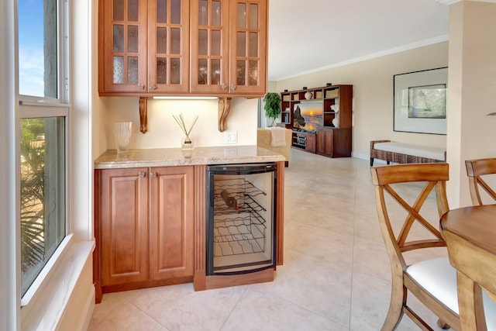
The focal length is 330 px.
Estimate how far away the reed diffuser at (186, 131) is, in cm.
267.6
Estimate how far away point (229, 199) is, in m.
2.29
